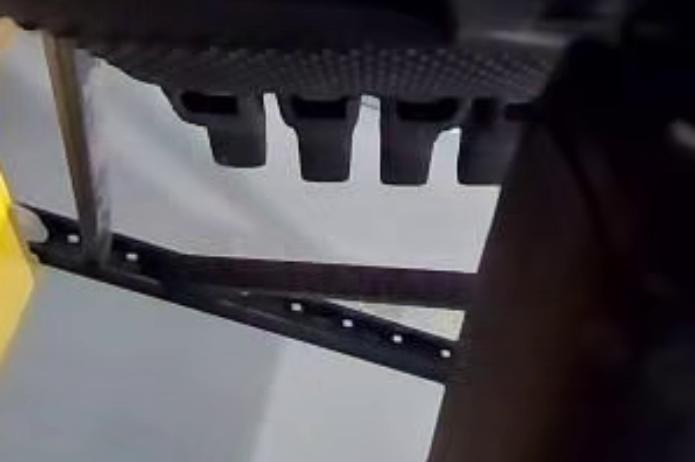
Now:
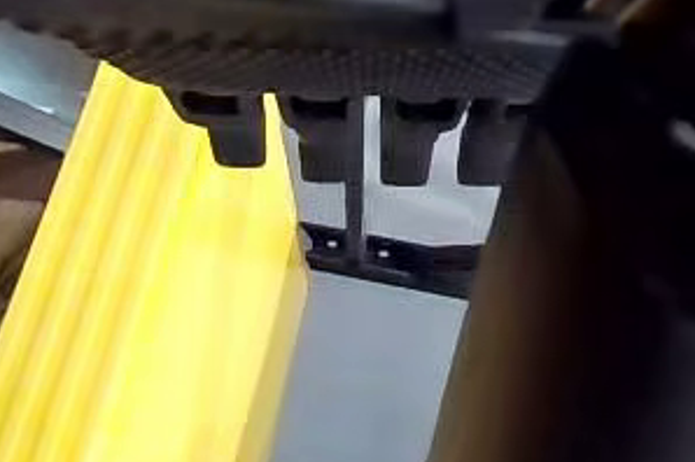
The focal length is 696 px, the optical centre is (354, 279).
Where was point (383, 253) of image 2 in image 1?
[131, 255]
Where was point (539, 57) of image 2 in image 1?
on the gripper
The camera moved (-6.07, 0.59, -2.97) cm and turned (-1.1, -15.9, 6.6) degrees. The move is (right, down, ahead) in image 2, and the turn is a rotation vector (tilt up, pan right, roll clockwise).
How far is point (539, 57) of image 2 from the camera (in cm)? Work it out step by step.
In image 1: it moves with the camera, so can't triangulate
Estimated depth ≈ 6.0 cm
